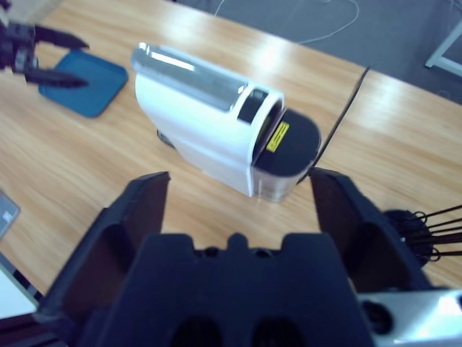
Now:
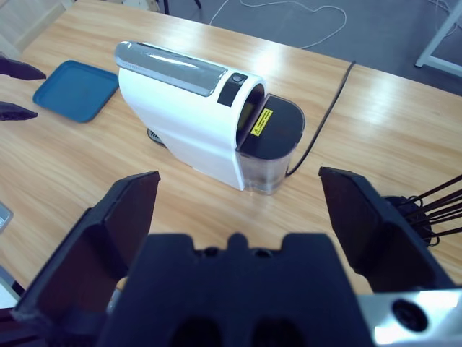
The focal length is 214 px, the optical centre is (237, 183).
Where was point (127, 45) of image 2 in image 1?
[145, 51]
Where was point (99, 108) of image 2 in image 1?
[107, 103]
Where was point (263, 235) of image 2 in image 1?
[269, 241]
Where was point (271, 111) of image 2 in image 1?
[287, 125]
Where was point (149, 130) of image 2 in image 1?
[159, 131]
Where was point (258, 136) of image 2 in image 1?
[273, 152]
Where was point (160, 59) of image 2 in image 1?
[180, 68]
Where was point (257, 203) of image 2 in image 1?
[264, 210]
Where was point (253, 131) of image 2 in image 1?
[268, 146]
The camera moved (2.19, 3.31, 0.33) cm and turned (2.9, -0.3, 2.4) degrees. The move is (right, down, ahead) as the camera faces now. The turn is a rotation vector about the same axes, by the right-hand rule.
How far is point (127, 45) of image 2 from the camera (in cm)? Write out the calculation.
Match in image 1: (145, 51)
Lens distortion: small
Corrected for the turn = (145, 51) rotated by (-2.9, 0.3, -2.4) degrees = (144, 70)
Shift in y = 70 - 45 = 25 px
Pixels from centre = 70 - 183 = -113 px
Depth = (focal length × move down - pixels from centre × move ahead) / shift = (214 × 3.31 - (-113) × 0.33) / 25 = (708.34 - (-37.29)) / 25 = 745.63 / 25 = 29.8 cm
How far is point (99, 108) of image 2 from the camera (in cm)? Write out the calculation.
Match in image 1: (107, 103)
Lens distortion: small
Corrected for the turn = (107, 103) rotated by (-2.9, 0.3, -2.4) degrees = (108, 121)
Shift in y = 121 - 108 = 13 px
Pixels from centre = 121 - 183 = -62 px
Depth = (focal length × move down - pixels from centre × move ahead) / shift = (214 × 3.31 - (-62) × 0.33) / 13 = (708.34 - (-20.46)) / 13 = 728.8 / 13 = 56.1 cm
